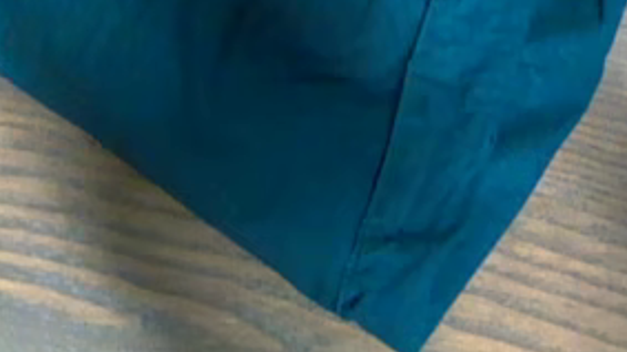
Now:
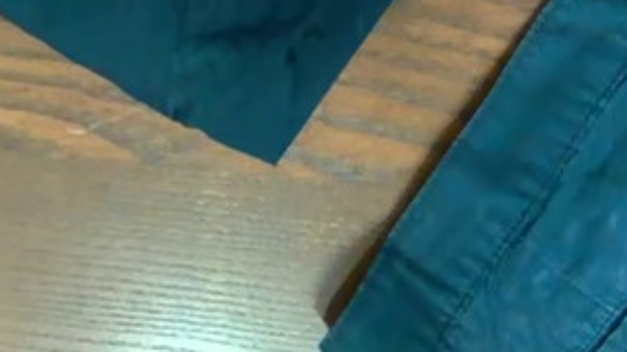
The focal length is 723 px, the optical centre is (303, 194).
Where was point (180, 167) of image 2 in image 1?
out of view
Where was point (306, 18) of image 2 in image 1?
[452, 232]
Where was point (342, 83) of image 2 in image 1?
[466, 291]
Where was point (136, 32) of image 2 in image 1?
[316, 231]
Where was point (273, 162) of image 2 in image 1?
out of view
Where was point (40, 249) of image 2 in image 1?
out of view
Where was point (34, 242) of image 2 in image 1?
out of view
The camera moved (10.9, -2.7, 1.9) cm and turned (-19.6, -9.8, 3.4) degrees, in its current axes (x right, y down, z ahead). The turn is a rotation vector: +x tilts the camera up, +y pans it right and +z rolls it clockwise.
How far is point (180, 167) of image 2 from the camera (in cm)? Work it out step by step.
In image 1: out of view, so can't triangulate
Depth ~ 28.1 cm
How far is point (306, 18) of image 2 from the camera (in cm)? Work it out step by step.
In image 1: (452, 232)
Lens distortion: small
With the camera's turn undone = (452, 232) rotated by (19.6, 9.8, -3.4) degrees = (593, -41)
Disparity in x = 593 - 306 = 287 px
Pixels from centre = 593 - 303 = 290 px
Depth = (focal length * move right - pixels from centre * move ahead) / disparity = (723 * 10.9 - 290 * 1.9) / 287 = (7880.7 - 551) / 287 = 7329.7 / 287 = 25.5 cm
